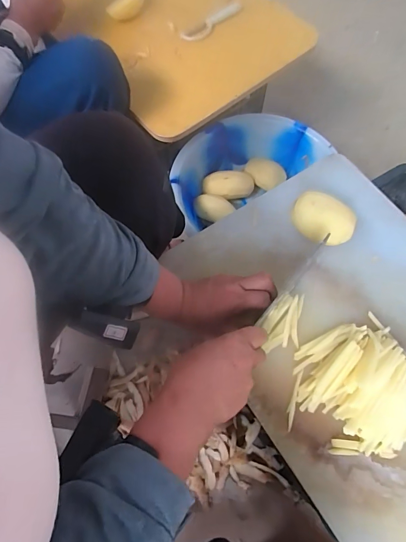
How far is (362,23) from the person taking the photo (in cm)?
112.2

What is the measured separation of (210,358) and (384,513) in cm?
27.3

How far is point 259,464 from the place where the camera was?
0.645 meters

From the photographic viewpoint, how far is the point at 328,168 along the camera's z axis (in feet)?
1.843

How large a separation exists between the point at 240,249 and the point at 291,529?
49.4cm

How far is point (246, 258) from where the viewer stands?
504 millimetres

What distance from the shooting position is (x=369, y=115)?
1039mm

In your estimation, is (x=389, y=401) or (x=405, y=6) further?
(x=405, y=6)

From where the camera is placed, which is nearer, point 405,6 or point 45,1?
point 45,1

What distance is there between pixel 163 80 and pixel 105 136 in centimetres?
36.0

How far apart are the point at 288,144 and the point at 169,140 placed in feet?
1.154

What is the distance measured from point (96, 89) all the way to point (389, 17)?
109.2 centimetres

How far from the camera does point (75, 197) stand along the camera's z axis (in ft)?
0.951

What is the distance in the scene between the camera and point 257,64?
639 mm

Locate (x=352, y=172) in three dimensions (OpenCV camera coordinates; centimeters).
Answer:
(24.0, -15.7, 56.6)

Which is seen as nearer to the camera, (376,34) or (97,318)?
(97,318)

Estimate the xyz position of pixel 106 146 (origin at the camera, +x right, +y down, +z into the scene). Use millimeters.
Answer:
(-97, -125, 355)

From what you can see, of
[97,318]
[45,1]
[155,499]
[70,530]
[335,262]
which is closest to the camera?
[70,530]

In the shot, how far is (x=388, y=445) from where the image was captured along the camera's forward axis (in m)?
0.412

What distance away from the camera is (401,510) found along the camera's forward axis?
394 mm

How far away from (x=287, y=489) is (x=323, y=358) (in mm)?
325

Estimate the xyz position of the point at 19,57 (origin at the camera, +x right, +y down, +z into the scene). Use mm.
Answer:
(-289, -336, 555)

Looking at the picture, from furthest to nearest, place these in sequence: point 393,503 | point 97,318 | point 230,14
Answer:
point 230,14 → point 393,503 → point 97,318
